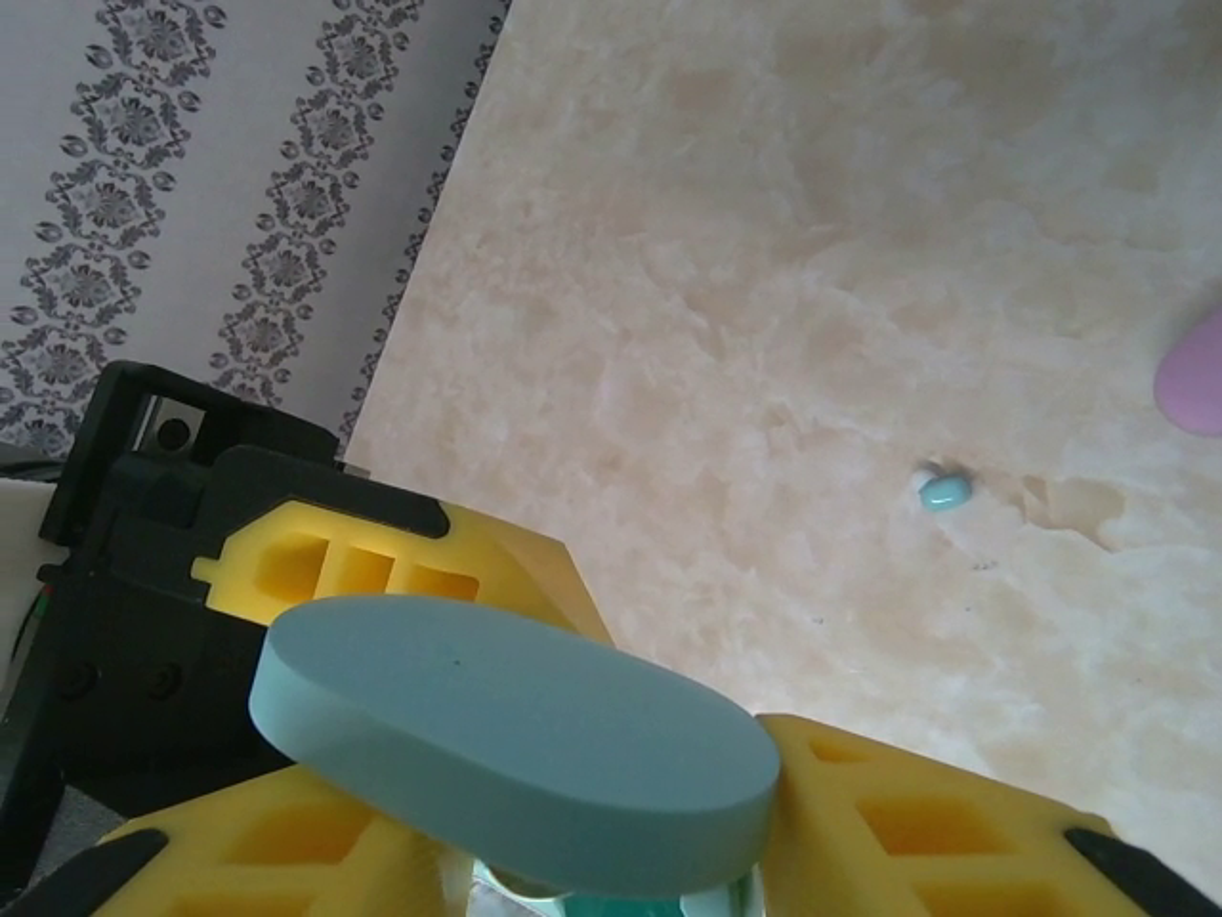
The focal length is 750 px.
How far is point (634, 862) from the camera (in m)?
0.064
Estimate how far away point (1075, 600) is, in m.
0.320
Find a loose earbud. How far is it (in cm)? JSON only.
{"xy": [944, 491], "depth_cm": 34.8}
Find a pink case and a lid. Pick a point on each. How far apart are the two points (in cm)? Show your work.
Pink case: at (1198, 373), depth ≈ 28.4 cm
Lid: at (516, 736), depth ≈ 7.1 cm
Difference in the image plane ≈ 24.2 cm
Depth difference = 28.4 - 7.1 = 21.3 cm
Total distance = √(difference in the image plane² + depth difference²) = √(24.2² + 21.3²) = 32.2 cm
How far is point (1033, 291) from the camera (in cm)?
34.5
